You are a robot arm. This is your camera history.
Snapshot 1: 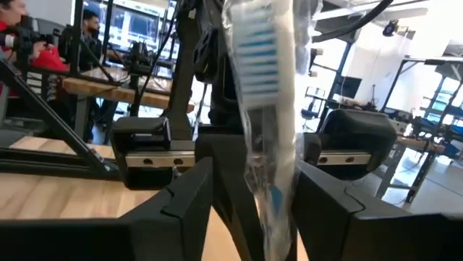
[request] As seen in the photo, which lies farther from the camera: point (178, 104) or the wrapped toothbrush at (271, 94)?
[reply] point (178, 104)
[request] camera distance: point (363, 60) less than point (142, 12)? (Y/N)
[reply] N
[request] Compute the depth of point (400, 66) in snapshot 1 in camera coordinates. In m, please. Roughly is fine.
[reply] 3.4 metres
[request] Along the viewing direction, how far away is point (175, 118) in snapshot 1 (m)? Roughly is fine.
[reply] 0.5 metres
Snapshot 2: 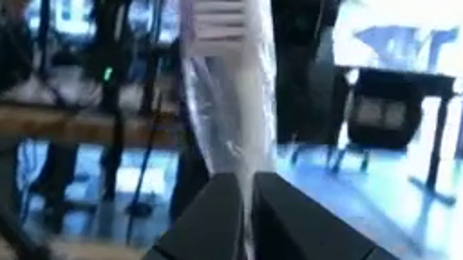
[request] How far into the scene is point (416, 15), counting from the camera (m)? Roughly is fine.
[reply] 4.6 metres
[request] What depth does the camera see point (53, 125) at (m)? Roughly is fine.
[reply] 1.5 metres
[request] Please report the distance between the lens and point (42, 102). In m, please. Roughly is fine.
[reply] 1.6 metres
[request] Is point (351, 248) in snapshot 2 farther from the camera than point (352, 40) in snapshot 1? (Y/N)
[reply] N
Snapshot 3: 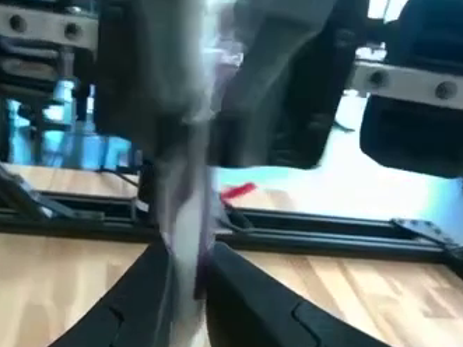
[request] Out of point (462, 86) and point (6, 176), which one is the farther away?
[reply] point (6, 176)
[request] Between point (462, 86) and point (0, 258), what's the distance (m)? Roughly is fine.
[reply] 0.4 metres
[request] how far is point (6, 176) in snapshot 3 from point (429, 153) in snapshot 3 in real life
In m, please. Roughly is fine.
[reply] 0.4 metres
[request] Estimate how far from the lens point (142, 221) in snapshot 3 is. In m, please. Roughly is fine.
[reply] 0.5 metres
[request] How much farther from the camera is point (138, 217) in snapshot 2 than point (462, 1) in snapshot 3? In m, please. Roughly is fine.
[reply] 2.6 metres
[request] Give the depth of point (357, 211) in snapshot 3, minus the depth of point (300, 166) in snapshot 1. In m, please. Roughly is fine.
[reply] 0.6 metres
